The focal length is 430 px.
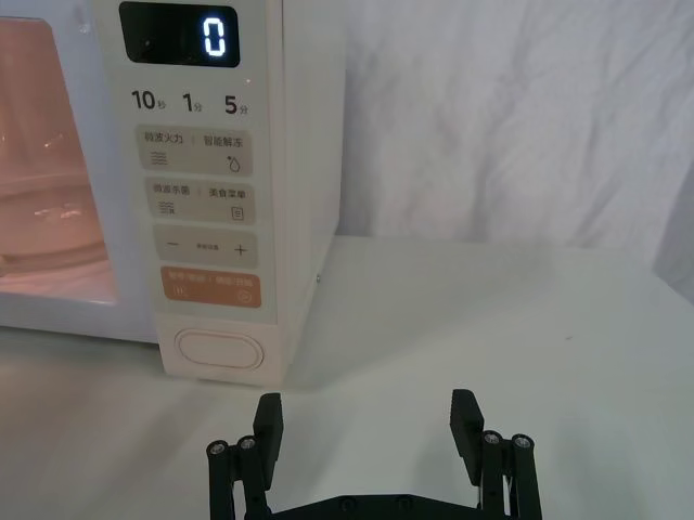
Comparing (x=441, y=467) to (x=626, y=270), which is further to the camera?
(x=626, y=270)

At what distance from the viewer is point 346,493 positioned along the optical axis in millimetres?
233

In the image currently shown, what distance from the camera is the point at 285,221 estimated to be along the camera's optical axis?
233mm

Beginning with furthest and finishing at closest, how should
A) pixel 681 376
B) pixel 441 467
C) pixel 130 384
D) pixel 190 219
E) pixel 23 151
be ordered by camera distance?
pixel 23 151, pixel 681 376, pixel 130 384, pixel 441 467, pixel 190 219

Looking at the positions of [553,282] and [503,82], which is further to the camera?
[503,82]

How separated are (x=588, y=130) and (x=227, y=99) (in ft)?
1.632

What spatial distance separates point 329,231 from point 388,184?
157 mm

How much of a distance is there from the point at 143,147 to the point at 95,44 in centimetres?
4.7

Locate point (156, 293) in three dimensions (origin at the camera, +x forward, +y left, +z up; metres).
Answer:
(0.252, 0.112, -0.018)

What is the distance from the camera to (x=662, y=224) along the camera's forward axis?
1.914 feet

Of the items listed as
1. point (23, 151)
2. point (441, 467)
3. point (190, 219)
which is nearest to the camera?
point (190, 219)

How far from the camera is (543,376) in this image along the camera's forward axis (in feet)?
1.057

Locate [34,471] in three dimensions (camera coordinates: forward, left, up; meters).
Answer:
(0.235, 0.173, -0.116)

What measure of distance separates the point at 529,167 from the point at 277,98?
44.8cm

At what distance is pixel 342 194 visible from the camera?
57.5cm

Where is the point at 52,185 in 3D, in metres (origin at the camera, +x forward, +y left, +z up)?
(0.491, 0.341, 0.090)

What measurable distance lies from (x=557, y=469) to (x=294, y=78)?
0.881 ft

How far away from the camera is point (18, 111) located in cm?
50.2

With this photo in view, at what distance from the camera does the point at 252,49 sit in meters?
0.184

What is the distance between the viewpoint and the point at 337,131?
0.424 m

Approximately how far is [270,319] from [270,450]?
0.109 meters

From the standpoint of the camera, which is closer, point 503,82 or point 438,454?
point 438,454

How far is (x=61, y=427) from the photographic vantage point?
26.0 centimetres
